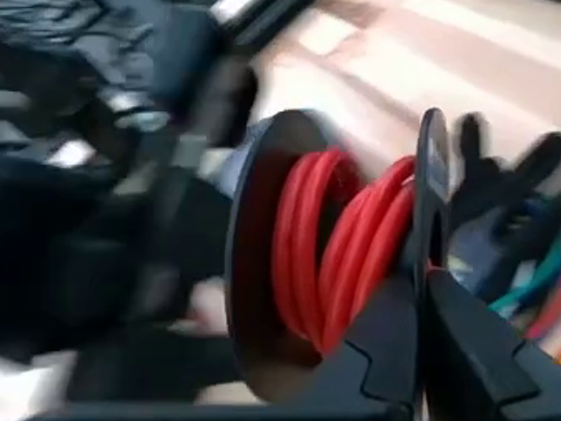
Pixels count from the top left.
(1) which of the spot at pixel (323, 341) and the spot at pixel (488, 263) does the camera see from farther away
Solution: The spot at pixel (488, 263) is farther.
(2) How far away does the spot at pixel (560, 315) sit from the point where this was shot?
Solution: Approximately 27.2 cm.
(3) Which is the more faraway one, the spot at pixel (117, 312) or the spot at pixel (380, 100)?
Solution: The spot at pixel (380, 100) is further away.
